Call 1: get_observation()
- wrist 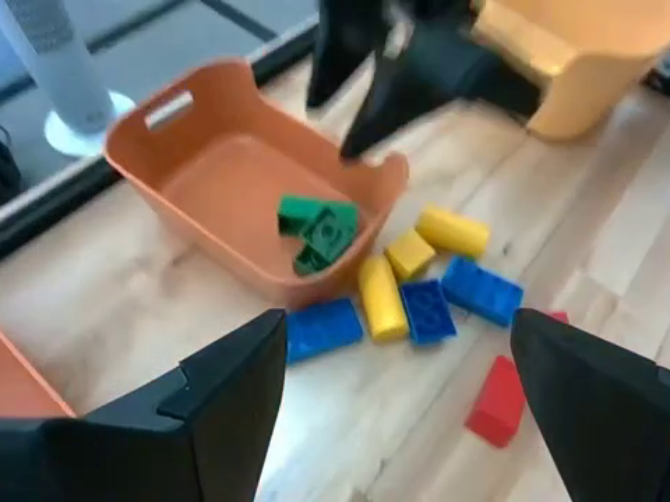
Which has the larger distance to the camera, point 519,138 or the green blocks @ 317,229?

Between point 519,138 and the green blocks @ 317,229, the object deeper in the scene is point 519,138.

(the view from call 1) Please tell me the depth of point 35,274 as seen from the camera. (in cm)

Point 35,274 is at a depth of 36.5 centimetres.

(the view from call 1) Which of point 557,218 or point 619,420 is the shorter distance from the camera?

Weighing point 557,218 against point 619,420 for camera distance, the nearer is point 619,420.

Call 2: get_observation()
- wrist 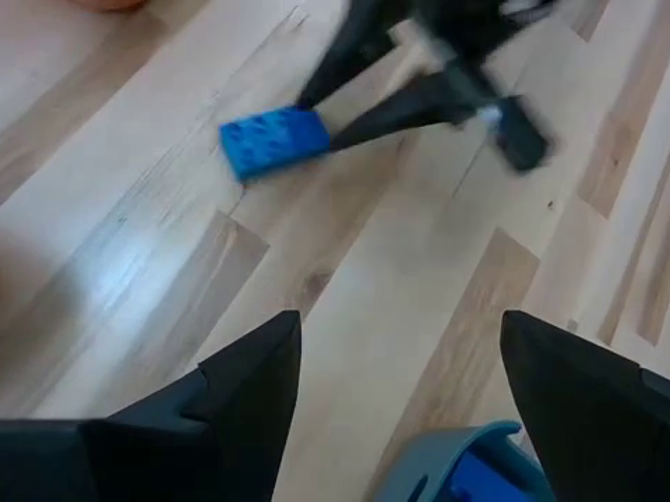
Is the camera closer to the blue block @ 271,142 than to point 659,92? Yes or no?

Yes.

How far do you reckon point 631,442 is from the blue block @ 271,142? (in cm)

The direct distance between point 631,442 and the blue block @ 271,142 works out to 25.5 centimetres.

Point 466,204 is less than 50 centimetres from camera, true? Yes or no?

Yes.

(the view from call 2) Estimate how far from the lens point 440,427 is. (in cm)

Point 440,427 appears at a camera distance of 29.5 centimetres.

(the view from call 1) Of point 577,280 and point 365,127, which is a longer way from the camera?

Ranking point 577,280 and point 365,127 by depth, the farther comes out as point 577,280.

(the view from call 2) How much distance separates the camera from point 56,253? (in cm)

Looking through the camera, point 56,253 is about 25.4 centimetres away.

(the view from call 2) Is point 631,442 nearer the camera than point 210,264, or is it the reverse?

Of point 631,442 and point 210,264, the one in front from the camera's view is point 631,442.

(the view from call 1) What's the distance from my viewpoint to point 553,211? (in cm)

The depth of point 553,211 is 42.4 centimetres.

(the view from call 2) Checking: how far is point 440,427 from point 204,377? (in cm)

Point 440,427 and point 204,377 are 26.0 centimetres apart.

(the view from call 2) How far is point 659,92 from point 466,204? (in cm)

A straight line from point 659,92 to point 466,204 would be 27.4 centimetres long.

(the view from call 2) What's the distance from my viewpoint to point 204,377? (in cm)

The scene depth at point 204,377 is 7.1 centimetres.

